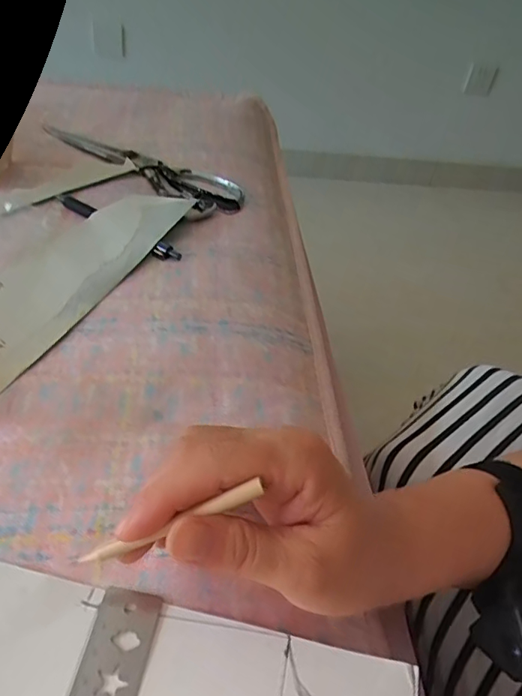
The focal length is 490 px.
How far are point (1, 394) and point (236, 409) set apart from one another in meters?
0.14

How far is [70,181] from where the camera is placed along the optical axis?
0.50 metres

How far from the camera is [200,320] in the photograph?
0.35 m

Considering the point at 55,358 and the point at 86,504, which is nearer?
the point at 86,504

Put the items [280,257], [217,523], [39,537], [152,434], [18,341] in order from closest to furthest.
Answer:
[217,523], [39,537], [152,434], [18,341], [280,257]

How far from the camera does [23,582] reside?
8.75 inches

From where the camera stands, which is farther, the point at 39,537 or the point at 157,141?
the point at 157,141

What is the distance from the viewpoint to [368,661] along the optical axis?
21.2 centimetres

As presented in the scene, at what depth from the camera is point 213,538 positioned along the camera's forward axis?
18.3 cm

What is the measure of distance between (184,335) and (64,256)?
126 millimetres

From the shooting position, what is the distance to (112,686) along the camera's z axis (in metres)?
0.20

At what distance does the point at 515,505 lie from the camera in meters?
0.25

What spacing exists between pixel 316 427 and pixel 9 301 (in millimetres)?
227

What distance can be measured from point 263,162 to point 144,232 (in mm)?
243

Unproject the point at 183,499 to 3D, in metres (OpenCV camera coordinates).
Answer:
(-0.030, 0.058, 0.188)

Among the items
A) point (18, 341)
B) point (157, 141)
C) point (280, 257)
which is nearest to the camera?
point (18, 341)

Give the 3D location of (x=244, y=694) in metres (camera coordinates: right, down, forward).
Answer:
(-0.007, 0.141, 0.200)

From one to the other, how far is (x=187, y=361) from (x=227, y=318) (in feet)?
0.17

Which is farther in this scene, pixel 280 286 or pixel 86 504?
pixel 280 286

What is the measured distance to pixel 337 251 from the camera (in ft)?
4.01

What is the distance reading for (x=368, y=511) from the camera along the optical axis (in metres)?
0.22

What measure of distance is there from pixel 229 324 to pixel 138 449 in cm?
11.8

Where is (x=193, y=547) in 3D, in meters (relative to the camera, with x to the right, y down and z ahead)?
(-0.025, 0.073, 0.180)
